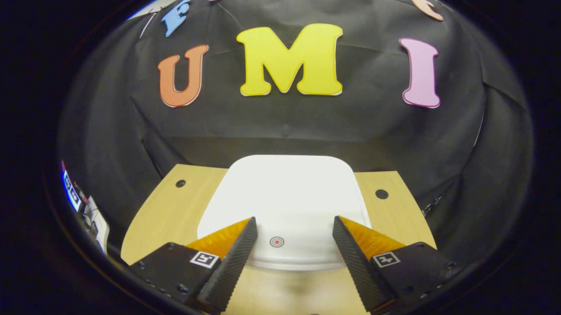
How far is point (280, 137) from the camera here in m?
0.569

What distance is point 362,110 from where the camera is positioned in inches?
17.73

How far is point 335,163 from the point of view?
0.834 feet

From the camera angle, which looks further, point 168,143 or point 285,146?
point 168,143

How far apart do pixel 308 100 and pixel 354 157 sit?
29.1 cm

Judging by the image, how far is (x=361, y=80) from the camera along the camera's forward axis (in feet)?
1.307

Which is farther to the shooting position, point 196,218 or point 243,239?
point 196,218

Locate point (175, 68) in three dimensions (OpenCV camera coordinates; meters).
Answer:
(-0.453, -0.432, 0.473)

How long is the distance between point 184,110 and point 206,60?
0.824 feet

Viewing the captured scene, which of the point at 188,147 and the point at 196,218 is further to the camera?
the point at 188,147

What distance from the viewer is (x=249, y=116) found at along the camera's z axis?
54.9cm

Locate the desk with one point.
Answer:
[284,292]

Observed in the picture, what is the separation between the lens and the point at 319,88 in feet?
1.469

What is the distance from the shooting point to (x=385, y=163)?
0.556 m

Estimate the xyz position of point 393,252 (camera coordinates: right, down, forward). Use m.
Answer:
(0.064, 0.062, 0.060)

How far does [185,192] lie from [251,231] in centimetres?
57.8

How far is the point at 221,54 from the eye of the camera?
43.4cm

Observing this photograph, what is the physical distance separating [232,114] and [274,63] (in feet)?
0.821
